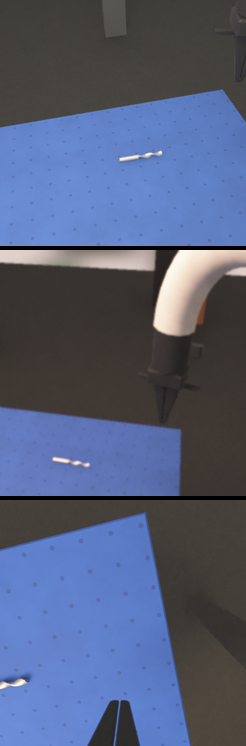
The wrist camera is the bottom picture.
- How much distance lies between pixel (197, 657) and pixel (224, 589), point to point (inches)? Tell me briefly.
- Measured in 3D, the distance from pixel (197, 657) to pixel (224, 589) is 13.3 in.
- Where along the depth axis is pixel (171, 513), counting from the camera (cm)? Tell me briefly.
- Pixel (171, 513) has a depth from the camera of 76.3 cm.
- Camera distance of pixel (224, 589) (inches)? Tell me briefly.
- The distance between the lens and pixel (224, 589) is 32.6 in.
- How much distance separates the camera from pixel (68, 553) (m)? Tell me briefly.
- The camera sees pixel (68, 553) at a depth of 0.215 m.
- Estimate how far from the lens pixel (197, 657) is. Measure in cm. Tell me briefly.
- From where the picture was taken, pixel (197, 657) is about 93.1 cm away.
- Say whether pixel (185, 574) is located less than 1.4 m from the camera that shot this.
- Yes
